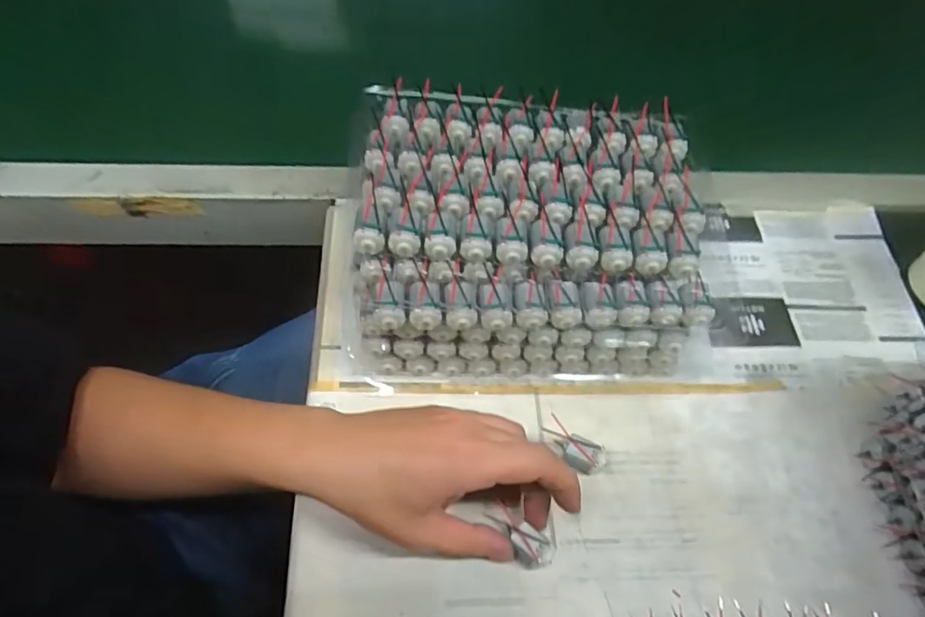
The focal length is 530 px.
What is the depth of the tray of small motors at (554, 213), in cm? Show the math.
Opposite edges: (352, 224), (704, 224)
Real span ~ 25.8 cm
Span in the image = 704 - 352 = 352 px
Depth = focal length * real span / span in the image = 530 * 25.8 / 352 = 38.8 cm
